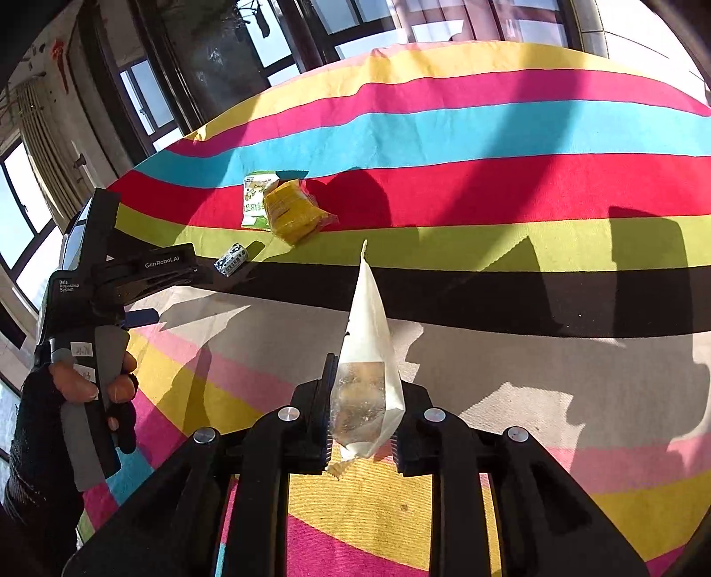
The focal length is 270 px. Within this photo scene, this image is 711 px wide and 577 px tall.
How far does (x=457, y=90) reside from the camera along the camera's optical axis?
7.79 inches

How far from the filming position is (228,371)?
0.175 metres

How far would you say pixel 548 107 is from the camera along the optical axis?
155 mm

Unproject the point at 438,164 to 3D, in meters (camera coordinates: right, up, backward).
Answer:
(0.074, 0.119, -0.220)

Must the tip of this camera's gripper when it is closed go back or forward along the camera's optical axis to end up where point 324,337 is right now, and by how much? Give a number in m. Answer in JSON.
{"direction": "forward", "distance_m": 0.044}

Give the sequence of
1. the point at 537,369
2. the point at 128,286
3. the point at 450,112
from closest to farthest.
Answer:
1. the point at 537,369
2. the point at 128,286
3. the point at 450,112

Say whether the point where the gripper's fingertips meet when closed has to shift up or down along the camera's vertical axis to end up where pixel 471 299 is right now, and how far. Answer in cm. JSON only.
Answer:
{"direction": "up", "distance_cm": 3.4}

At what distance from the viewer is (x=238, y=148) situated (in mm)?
330

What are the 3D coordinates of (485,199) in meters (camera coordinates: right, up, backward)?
(0.101, 0.075, -0.189)

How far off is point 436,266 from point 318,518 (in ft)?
0.555

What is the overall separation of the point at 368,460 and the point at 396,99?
11.89 inches

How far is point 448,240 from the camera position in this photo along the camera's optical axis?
19.3 cm

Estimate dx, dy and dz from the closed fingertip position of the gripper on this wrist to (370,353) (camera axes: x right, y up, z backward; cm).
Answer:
(0.3, 1.8, 4.4)

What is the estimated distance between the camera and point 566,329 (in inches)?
4.68

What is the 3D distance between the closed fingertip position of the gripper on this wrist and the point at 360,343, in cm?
4.6

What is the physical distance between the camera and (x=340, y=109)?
10.09 inches

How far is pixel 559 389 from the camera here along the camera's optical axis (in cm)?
10.2

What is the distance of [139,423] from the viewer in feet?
0.521

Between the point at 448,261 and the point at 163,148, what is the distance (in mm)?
507

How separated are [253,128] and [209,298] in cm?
25.2

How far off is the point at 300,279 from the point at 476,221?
0.486 ft

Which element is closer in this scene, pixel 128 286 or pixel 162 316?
pixel 128 286

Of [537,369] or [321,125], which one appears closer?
[537,369]

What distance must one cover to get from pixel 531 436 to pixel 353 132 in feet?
0.956

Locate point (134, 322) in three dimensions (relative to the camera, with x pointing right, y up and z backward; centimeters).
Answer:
(-23.7, -2.8, -22.0)

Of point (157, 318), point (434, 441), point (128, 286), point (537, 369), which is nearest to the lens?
point (434, 441)

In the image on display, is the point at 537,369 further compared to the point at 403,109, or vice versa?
the point at 403,109
